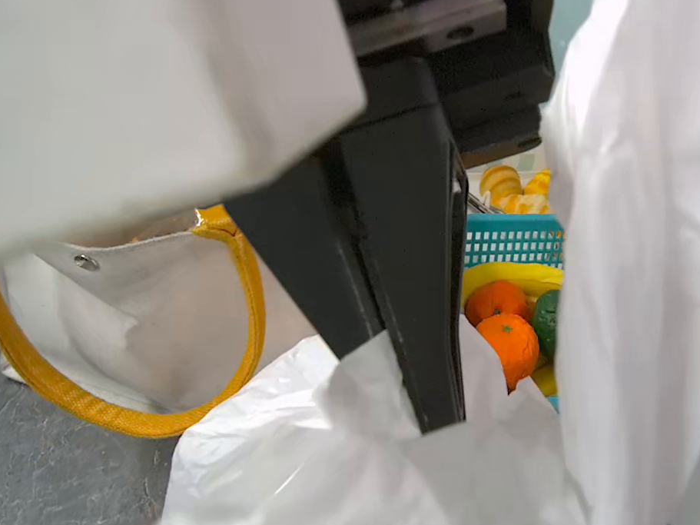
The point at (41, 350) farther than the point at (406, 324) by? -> About 33.5 centimetres
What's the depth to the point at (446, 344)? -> About 10.4 centimetres
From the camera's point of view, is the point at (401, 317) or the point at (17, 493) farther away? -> The point at (17, 493)
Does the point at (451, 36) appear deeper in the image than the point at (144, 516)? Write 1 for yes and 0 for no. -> 0
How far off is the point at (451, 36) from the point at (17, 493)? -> About 47.1 centimetres
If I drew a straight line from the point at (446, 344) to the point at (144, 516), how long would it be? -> About 39.8 centimetres
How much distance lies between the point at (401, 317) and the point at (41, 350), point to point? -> About 40.5 centimetres
